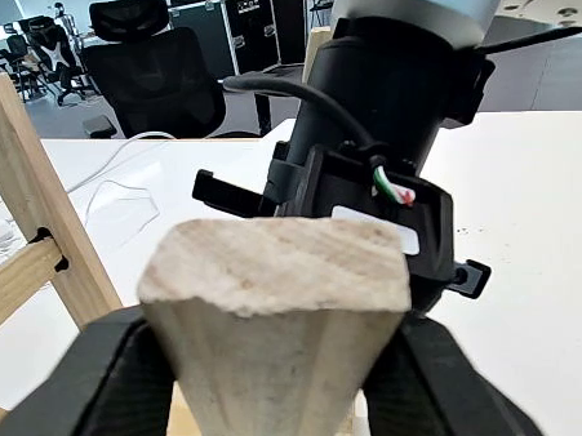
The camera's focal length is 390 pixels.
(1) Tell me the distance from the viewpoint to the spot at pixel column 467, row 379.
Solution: 6.1 cm.
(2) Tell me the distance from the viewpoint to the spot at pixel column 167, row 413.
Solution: 7.7 cm.
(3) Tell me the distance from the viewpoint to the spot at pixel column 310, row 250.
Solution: 7.1 cm.
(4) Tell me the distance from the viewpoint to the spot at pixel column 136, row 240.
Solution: 54.1 cm.
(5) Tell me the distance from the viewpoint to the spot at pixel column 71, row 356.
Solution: 6.1 cm.
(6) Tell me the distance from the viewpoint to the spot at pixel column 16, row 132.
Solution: 20.4 cm.
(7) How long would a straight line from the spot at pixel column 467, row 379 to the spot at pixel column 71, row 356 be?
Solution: 6.5 cm.
